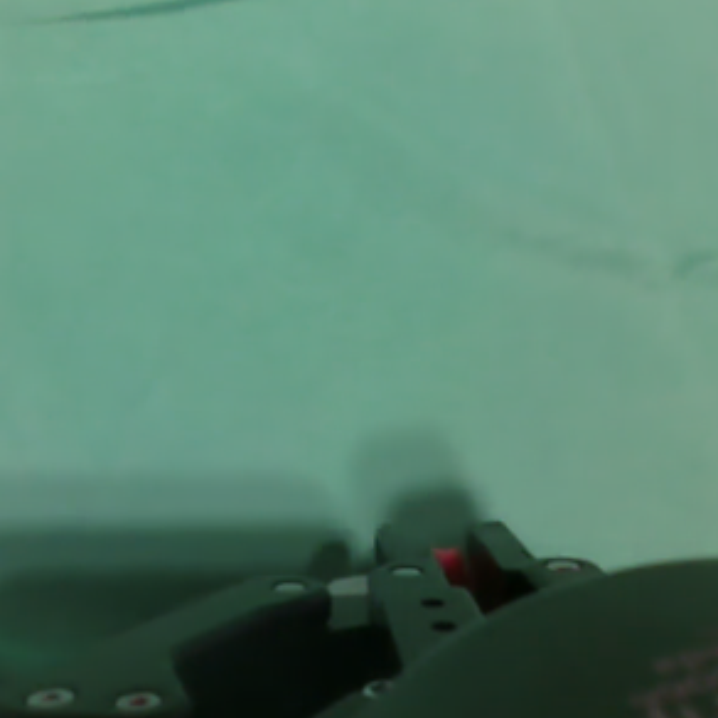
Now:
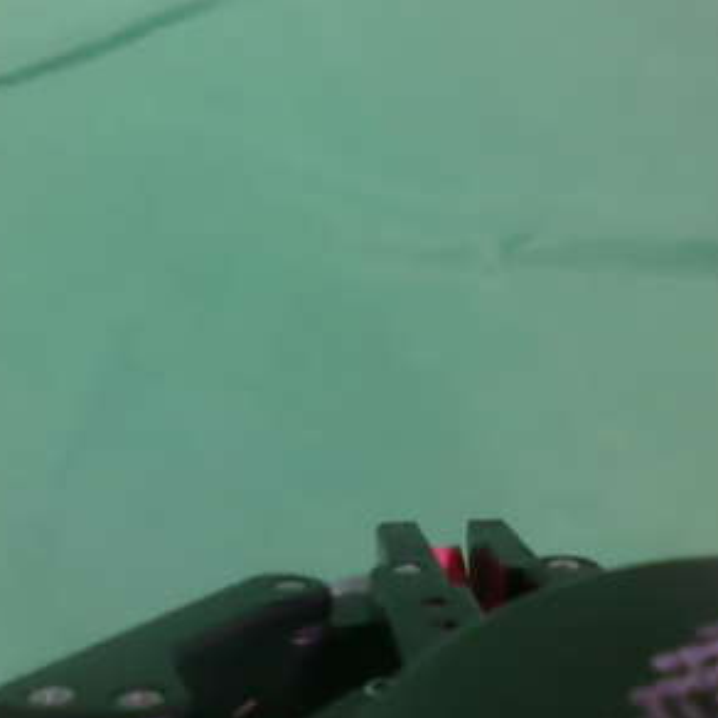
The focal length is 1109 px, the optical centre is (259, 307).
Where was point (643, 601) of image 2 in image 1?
on the gripper
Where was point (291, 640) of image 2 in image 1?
moved
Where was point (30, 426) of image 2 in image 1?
[112, 354]
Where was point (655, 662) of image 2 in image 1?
on the gripper
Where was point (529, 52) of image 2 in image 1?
out of view
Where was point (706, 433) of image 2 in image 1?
out of view
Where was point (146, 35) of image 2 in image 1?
out of view
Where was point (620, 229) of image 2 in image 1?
out of view
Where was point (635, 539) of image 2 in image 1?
out of view
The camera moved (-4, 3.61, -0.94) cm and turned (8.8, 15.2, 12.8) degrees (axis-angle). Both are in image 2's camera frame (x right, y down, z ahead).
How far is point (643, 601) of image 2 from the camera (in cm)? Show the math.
In image 1: it moves with the camera, so can't triangulate
Depth ≈ 9.5 cm
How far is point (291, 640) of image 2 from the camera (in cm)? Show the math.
In image 1: it moved, so can't triangulate
Depth ≈ 13.1 cm
